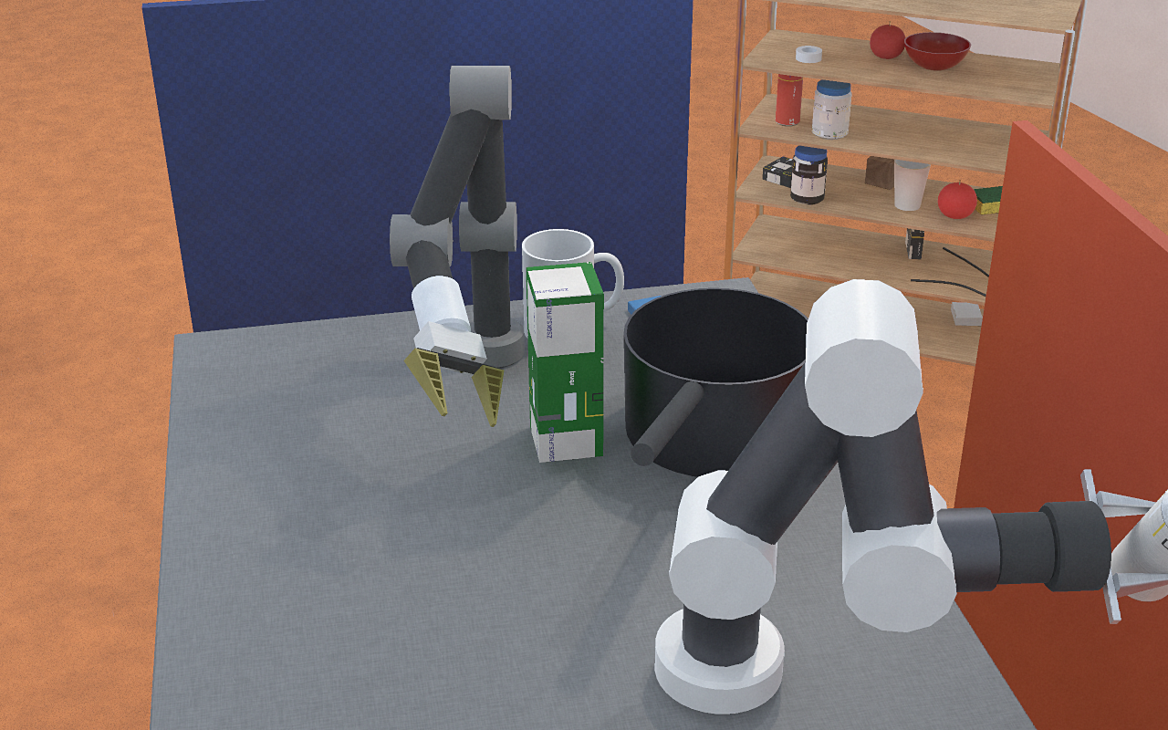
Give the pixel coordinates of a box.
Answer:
[566,360]

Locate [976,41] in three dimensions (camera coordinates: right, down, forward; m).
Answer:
(1.297, -1.068, 4.960)

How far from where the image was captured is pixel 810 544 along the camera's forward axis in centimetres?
143.6

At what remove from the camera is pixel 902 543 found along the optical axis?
1.095m

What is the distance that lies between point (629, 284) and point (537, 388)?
78.6 cm

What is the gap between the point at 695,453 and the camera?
59.72 inches

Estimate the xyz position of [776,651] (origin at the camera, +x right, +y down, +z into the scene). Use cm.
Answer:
(16.1, 23.9, 125.6)

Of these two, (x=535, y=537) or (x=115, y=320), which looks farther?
(x=115, y=320)

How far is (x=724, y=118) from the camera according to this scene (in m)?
4.498

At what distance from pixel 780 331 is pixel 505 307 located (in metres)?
0.311

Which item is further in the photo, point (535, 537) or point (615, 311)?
point (615, 311)

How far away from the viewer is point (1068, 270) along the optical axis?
70.08 inches

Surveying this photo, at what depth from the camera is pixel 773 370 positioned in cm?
165.3

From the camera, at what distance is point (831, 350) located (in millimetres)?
1058

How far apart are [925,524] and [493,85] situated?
2.199 feet

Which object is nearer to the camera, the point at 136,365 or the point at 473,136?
the point at 473,136

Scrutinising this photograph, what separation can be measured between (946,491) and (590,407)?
1.516 m

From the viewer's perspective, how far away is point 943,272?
129.94 inches
